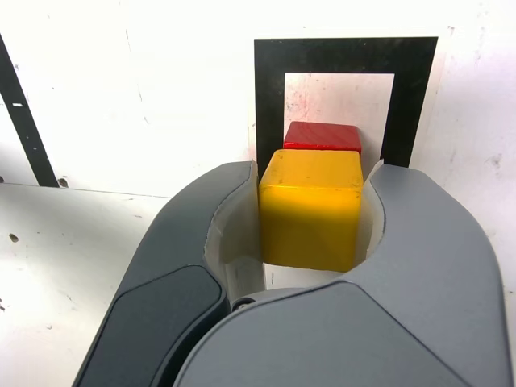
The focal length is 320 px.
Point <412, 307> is 15.2 centimeters above the table.
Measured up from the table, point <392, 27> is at 0.0 centimeters.
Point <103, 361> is 16.7 centimeters above the table.
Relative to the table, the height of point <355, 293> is 15.0 centimeters.
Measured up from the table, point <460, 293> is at 14.7 centimeters.
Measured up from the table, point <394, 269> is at 14.2 centimeters.
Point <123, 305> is 15.5 centimeters above the table.
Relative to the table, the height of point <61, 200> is 0.0 centimeters.
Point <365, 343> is 16.0 centimeters above the table.
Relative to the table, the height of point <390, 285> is 14.7 centimeters.
